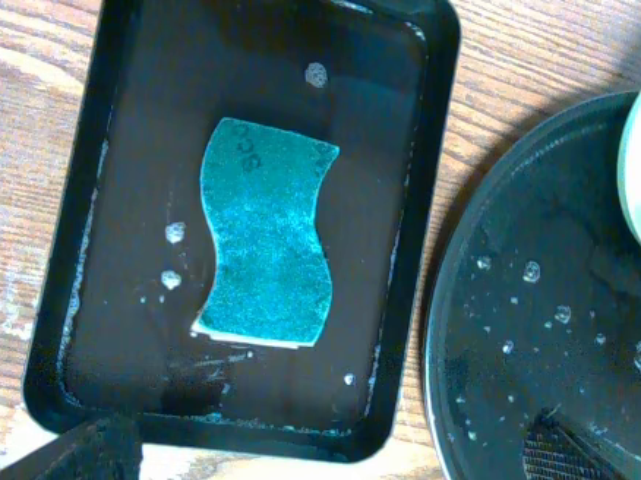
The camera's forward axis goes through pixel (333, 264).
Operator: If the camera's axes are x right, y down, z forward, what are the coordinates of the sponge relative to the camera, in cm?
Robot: (-3.9, -5.9, 28.0)
